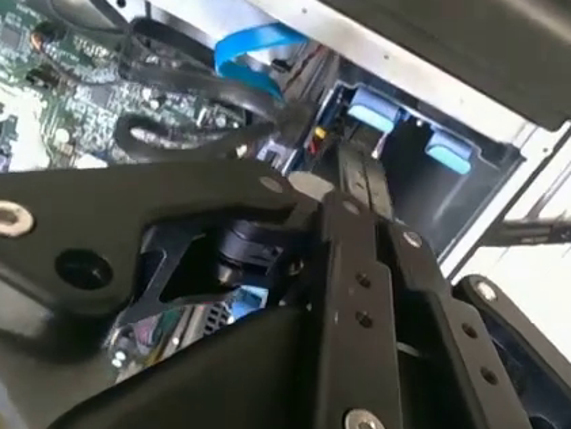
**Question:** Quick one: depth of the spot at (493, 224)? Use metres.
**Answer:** 0.190 m

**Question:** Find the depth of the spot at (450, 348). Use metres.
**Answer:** 0.089 m

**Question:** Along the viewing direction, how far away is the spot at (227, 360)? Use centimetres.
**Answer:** 7.8 cm

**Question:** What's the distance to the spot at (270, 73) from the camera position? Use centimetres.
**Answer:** 23.2 cm

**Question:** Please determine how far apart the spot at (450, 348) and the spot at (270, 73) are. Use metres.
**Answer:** 0.169 m

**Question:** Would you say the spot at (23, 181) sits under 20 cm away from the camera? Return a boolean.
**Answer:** true

